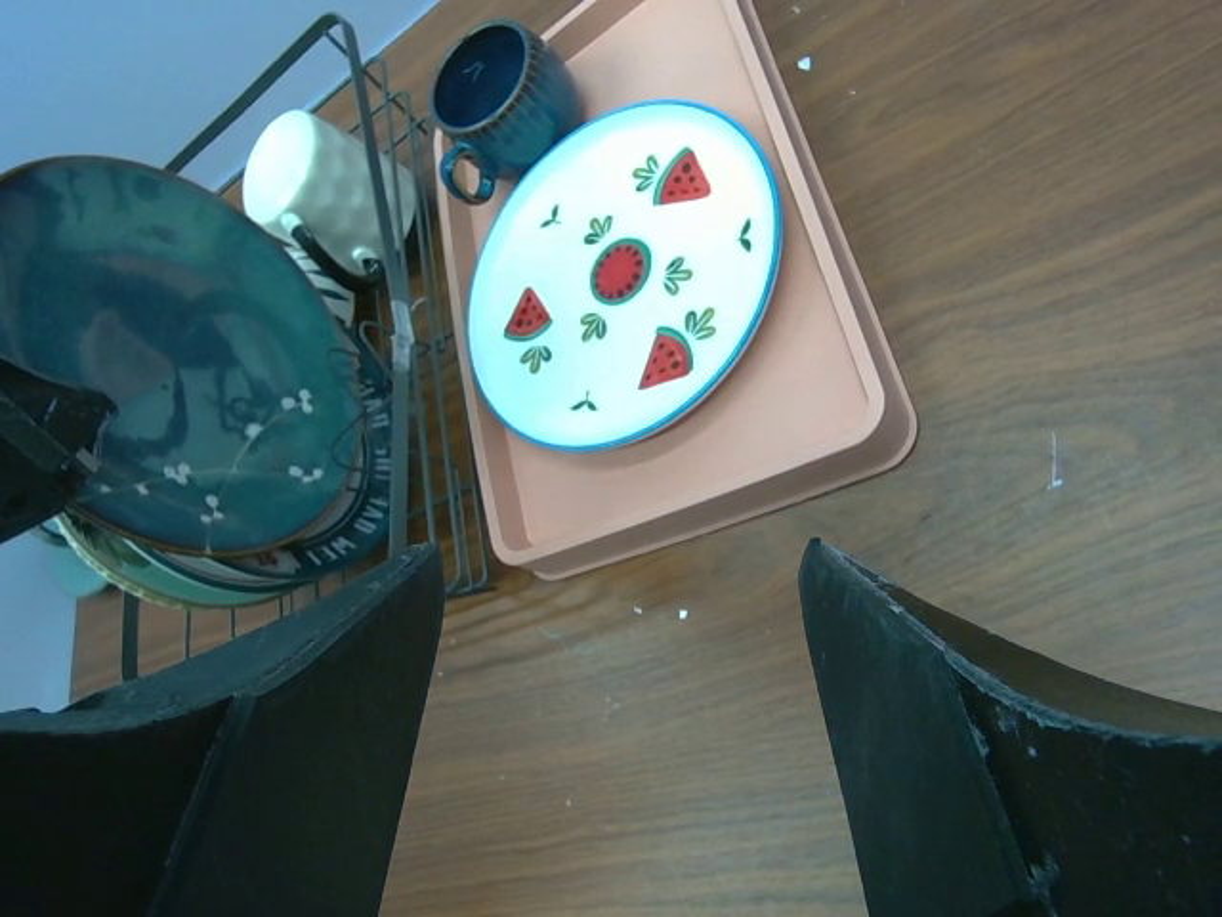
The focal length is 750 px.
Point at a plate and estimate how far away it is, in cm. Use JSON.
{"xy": [625, 272], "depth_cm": 42.3}
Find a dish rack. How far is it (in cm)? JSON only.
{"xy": [434, 491], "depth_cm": 50.8}
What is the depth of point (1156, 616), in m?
0.284
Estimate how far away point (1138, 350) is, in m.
0.304
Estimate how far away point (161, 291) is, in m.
0.381
